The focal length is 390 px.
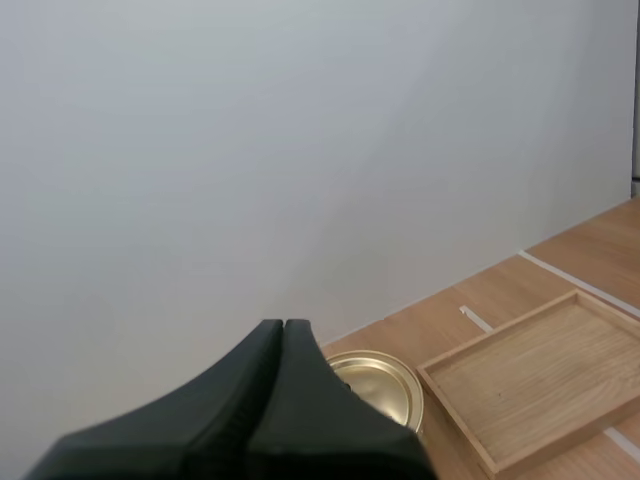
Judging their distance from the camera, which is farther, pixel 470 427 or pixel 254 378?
pixel 470 427

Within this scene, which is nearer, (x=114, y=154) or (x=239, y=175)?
(x=114, y=154)

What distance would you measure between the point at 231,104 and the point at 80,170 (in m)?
0.188

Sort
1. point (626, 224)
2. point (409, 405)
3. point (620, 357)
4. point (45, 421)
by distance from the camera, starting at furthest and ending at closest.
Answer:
point (626, 224)
point (45, 421)
point (620, 357)
point (409, 405)

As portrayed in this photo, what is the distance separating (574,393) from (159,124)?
0.561 m

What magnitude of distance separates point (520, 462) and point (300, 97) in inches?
18.38

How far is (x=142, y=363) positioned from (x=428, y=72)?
57.2 cm

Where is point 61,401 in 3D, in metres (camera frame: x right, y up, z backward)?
(-0.372, -0.228, -0.539)

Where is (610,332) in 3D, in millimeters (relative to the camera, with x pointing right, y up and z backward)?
(356, -118, -484)

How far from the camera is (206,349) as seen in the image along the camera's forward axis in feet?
1.900

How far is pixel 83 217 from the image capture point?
0.459m

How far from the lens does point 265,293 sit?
0.574 meters

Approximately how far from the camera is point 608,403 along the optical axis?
1.337 ft

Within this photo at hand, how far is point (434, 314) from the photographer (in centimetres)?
62.5

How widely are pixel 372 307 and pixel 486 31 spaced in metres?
0.439

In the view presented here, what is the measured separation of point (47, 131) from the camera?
1.365ft

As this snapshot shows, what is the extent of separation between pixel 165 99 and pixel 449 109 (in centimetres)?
37.8

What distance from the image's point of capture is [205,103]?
45.4cm

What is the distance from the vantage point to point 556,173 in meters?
0.658

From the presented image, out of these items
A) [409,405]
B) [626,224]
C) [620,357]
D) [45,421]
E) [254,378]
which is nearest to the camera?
[254,378]

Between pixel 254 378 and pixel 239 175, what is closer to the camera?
pixel 254 378

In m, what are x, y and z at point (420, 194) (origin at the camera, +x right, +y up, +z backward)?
(0.142, 0.068, -0.592)

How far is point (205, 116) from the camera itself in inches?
18.08
